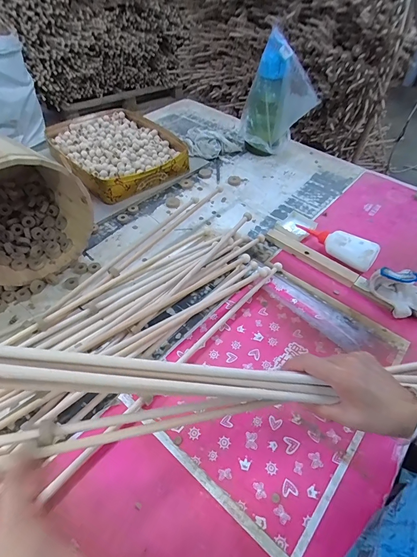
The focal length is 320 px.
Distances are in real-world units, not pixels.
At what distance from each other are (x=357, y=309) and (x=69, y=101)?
2434 mm

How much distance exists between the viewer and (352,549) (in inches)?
14.19

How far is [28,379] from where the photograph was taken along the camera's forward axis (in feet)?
0.93

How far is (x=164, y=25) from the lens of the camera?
2343 millimetres

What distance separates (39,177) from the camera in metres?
0.69

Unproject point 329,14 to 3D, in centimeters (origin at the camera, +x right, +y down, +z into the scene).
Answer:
(45.4, -98.7, 121.1)

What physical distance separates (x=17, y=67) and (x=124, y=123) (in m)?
1.29

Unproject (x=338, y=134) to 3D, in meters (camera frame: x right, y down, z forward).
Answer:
(0.582, -0.643, 1.445)

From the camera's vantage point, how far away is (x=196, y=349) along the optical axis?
544 mm

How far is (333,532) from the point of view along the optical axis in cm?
38.6

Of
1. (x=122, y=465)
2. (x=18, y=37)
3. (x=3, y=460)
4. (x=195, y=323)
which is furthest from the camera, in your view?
(x=18, y=37)

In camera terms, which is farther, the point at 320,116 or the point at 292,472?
the point at 320,116

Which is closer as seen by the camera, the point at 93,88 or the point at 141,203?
the point at 141,203

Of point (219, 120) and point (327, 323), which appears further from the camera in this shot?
point (219, 120)

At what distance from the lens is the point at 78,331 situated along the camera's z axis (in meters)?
0.55

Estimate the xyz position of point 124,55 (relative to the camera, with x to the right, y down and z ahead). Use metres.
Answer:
(-0.598, -1.580, 2.295)

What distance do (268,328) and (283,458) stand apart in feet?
0.69

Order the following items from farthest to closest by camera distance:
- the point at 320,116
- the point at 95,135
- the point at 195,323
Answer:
the point at 320,116 → the point at 95,135 → the point at 195,323

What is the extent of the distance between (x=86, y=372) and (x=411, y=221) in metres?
0.82

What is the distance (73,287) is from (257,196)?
1.654 ft

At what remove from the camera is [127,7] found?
2151 millimetres

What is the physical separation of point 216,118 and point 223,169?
32.4cm

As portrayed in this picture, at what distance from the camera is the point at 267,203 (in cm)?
82.2
